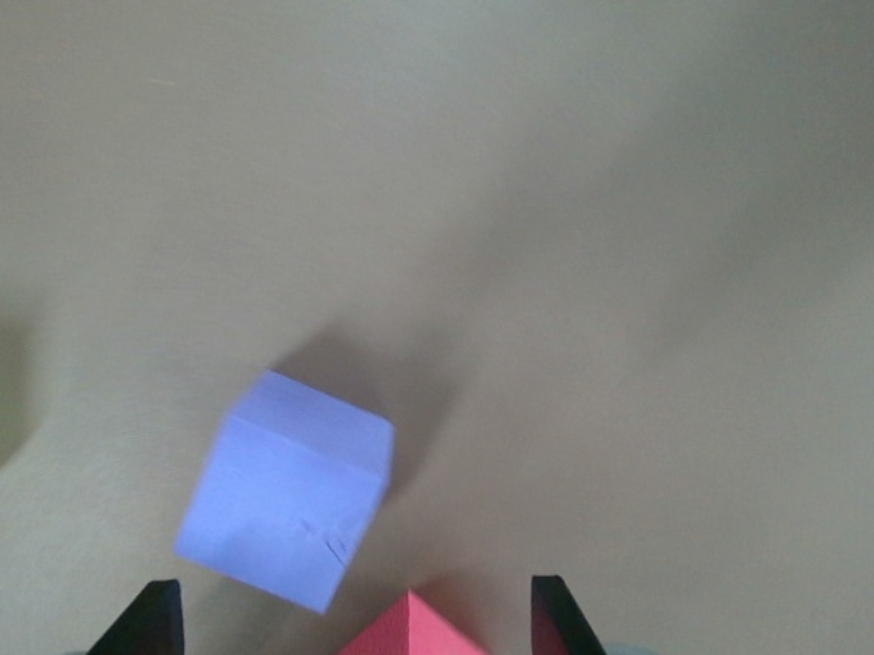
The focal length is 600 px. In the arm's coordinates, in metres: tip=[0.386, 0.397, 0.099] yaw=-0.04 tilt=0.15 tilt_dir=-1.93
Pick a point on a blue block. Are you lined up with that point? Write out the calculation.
Blue block: at (295, 476)
Going straight down, the gripper lands at: (370, 506)
Offset right in the image ≈ -0.026 m
Offset up in the image ≈ 0.011 m
Image right, in the arm's axes = (cos(yaw), sin(yaw)) = (cos(-0.04), sin(-0.04)) = (0.999, -0.040)
Image up, in the arm's axes = (-sin(yaw), cos(yaw)) = (0.040, 0.999)
Move = offset right * image right + offset up * image up = -0.026 * (0.999, -0.040) + 0.011 * (0.040, 0.999) = (-0.026, 0.012) m
Goal = tip + move = (0.386, 0.397) + (-0.026, 0.012) = (0.360, 0.409) m
Distance to move = sqrt((-0.026)^2 + 0.012^2) = 0.029 m
Lined up (within 0.02 m)? 0.029 >= 0.02, so no
